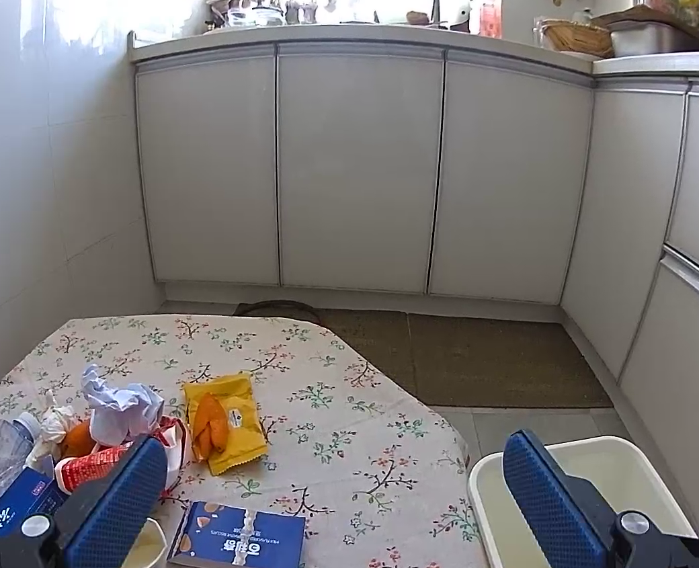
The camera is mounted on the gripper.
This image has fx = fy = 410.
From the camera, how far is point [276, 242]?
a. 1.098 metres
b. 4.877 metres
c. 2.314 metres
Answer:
a
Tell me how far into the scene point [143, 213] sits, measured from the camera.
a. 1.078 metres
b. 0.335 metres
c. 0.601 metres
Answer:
a
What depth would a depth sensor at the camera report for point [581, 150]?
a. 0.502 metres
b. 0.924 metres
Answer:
b
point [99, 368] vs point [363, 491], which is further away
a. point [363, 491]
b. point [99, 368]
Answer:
b
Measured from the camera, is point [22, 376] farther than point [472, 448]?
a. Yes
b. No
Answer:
b
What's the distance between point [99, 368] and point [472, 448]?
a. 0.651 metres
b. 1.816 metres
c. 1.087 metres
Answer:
a
